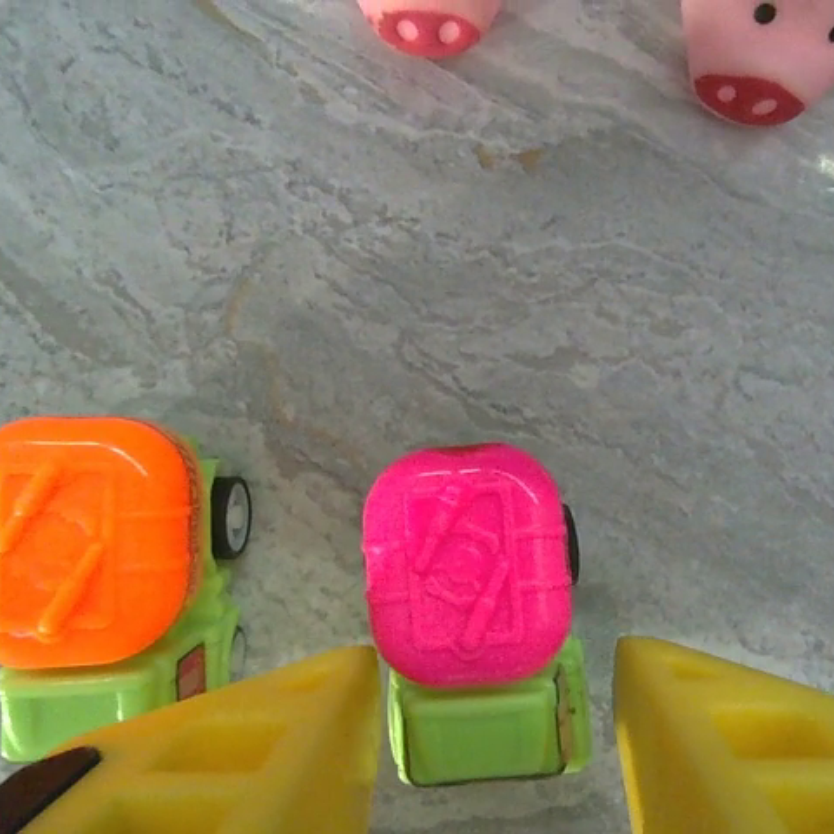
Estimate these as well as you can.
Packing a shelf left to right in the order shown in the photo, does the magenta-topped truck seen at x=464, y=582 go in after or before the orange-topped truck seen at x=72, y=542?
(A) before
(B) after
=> B
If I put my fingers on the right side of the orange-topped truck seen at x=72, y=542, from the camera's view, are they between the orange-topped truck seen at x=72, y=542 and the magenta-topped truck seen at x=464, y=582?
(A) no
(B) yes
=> B
